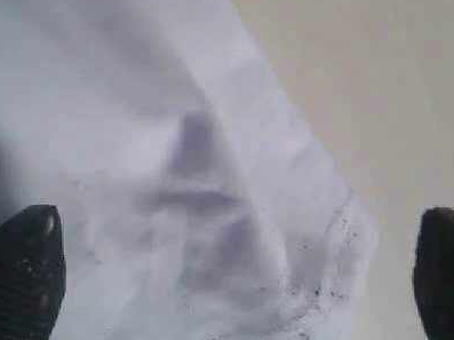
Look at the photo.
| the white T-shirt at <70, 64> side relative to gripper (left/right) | Left |
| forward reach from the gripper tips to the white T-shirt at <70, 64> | 1.1 inches |
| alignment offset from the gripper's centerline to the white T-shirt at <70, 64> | 1.6 inches to the left / 1.2 inches up |
